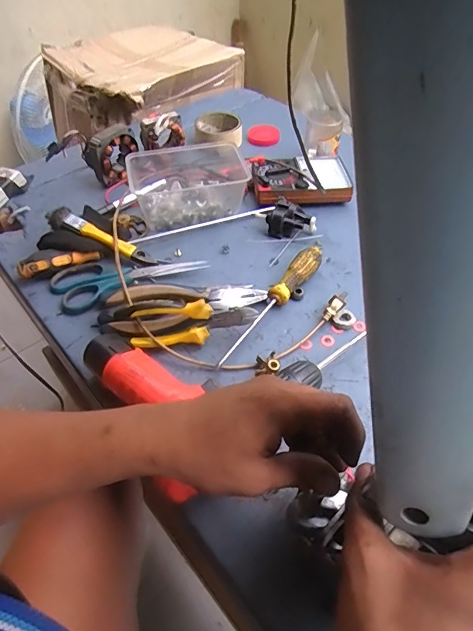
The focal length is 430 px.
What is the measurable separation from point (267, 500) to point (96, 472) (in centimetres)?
17.6

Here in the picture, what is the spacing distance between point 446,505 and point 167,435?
6.57 inches

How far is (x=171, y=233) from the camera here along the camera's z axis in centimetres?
63.6

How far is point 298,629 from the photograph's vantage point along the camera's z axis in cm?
32.3

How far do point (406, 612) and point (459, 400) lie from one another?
0.121 meters

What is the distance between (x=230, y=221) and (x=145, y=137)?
0.228 metres

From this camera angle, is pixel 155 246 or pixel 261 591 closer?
pixel 261 591

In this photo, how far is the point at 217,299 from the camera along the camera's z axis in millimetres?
529

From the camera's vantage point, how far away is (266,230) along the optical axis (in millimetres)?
638

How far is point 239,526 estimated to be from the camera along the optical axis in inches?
15.04

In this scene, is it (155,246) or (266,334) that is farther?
(155,246)

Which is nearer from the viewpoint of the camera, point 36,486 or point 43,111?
point 36,486

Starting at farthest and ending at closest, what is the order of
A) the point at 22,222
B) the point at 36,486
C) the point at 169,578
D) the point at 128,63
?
the point at 128,63 → the point at 169,578 → the point at 22,222 → the point at 36,486

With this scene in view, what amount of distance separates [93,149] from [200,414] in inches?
21.61

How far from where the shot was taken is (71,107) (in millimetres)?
988

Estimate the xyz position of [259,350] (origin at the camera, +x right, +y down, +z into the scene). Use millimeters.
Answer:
(26, 41, 500)

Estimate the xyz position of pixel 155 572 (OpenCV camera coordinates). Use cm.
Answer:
(-17.7, 55.9, 93.8)

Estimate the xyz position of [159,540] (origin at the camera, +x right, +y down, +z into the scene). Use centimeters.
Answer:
(-17.3, 50.7, 97.2)

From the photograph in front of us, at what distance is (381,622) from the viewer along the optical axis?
0.227m

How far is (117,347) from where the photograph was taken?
451 mm

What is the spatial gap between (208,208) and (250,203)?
0.077 metres

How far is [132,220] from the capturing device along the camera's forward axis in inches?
25.41

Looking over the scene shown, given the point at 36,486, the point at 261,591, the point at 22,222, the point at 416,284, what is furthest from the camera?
the point at 22,222
